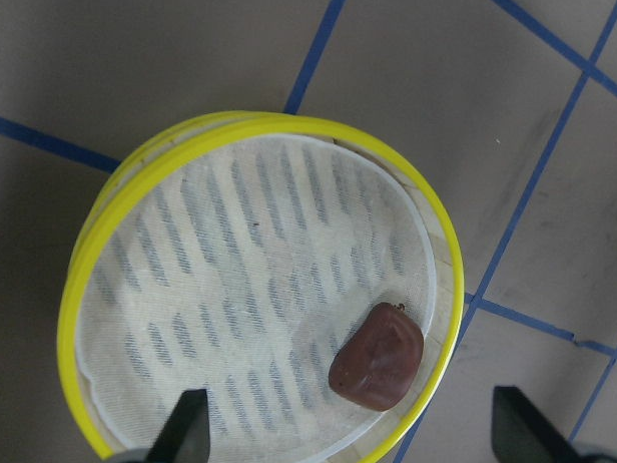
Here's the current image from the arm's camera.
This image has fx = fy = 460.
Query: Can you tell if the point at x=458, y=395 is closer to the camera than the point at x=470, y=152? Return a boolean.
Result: False
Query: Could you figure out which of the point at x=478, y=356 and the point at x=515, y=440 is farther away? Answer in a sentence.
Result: It's the point at x=478, y=356.
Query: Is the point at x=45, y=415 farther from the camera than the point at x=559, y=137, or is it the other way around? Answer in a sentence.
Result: I think the point at x=559, y=137.
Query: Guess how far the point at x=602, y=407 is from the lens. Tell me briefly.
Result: Looks like 0.559 metres.
